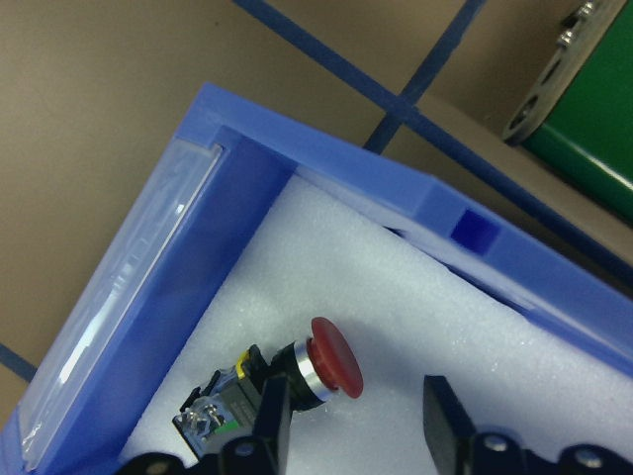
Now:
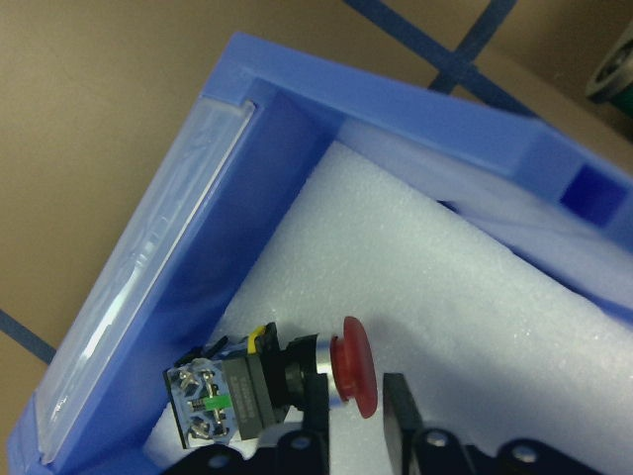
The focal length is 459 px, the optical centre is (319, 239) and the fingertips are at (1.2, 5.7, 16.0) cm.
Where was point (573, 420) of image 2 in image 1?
[505, 416]
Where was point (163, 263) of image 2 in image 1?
[140, 284]
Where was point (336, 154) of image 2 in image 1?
[296, 186]
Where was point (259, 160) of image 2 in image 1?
[227, 193]
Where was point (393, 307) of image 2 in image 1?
[347, 319]
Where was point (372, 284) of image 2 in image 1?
[328, 300]
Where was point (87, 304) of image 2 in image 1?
[66, 326]
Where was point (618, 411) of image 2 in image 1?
[545, 407]
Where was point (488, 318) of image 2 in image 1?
[429, 327]
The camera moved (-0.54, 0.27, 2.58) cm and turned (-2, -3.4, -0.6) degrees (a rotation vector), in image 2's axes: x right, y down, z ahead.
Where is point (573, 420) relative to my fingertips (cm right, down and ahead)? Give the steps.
Same point in image 1: (505, 416)
Lens distortion: small
Without the rotation = (505, 416) rotated by (2, 3.4, 0.6) degrees = (533, 404)
Parallax in x = 533 - 573 = -40 px
Pixels from centre = 533 - 319 = 214 px
Depth = (focal length · move right - pixels from centre · move ahead) / parallax = (459 · (-0.54) - 214 · 2.58) / (-40) = (-247.86 - 552.12) / (-40) = -799.98 / (-40) = 20.0 cm
Right of the camera = (x - centre x) · depth / focal length = (573 - 319) · 20.0 / 459 = 11.1 cm
Down from the camera = (y - centre y) · depth / focal length = (420 - 239) · 20.0 / 459 = 7.9 cm
Offset = (right, down, depth) - fingertips = (11.1, 7.9, 20.0) - (1.2, 5.7, 16.0) = (9.9, 2.2, 4.0) cm
Is that point where the fingertips would close? no
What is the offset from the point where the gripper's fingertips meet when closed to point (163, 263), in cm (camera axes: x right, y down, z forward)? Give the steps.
Same point in image 1: (140, 284)
Lens distortion: small
Without the rotation = (140, 284) rotated by (2, 3.4, 0.6) degrees = (171, 265)
Parallax in x = 171 - 163 = 8 px, too small to triangulate
Estimated depth ≈ 16.7 cm
Right of the camera = (x - centre x) · depth / focal length = (163 - 319) · 16.7 / 459 = -5.7 cm
Down from the camera = (y - centre y) · depth / focal length = (263 - 239) · 16.7 / 459 = 0.9 cm
Offset = (right, down, depth) - fingertips = (-5.7, 0.9, 16.7) - (1.2, 5.7, 16.0) = (-6.9, -4.8, 0.7) cm
Is that point where the fingertips would close? no
